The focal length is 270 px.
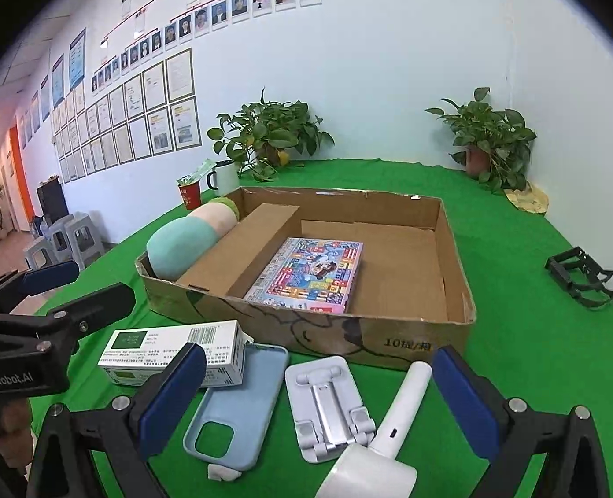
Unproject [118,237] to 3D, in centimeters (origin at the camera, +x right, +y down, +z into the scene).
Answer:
(-170.4, -13.0, 203.1)

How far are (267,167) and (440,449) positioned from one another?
3.468 feet

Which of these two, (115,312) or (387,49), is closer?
(115,312)

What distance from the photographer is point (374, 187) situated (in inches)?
31.64

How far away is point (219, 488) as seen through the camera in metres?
0.152

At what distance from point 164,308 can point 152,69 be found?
5.497ft

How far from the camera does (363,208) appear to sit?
53.8cm

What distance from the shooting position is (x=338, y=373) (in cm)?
23.5

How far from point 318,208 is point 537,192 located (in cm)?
75.7

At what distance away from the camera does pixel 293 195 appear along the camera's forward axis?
1.873 feet

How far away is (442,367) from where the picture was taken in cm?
9.1

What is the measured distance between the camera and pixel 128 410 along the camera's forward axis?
57 millimetres

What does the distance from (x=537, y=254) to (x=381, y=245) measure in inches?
14.25

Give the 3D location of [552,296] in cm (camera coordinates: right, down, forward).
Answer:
(40.9, 7.2, 30.8)

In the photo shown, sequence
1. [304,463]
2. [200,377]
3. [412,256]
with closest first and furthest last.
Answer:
[200,377] < [304,463] < [412,256]

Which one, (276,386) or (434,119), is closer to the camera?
(276,386)

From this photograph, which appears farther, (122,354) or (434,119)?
(434,119)

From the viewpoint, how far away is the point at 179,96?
1.258m

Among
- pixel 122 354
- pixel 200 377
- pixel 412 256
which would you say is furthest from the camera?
pixel 412 256

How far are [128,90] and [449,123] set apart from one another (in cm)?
192.5

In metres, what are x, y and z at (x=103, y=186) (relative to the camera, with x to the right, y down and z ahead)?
(-1.758, -0.563, 1.816)

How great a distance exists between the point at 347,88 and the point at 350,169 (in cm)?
39.4

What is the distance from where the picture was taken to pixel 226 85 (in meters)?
1.166
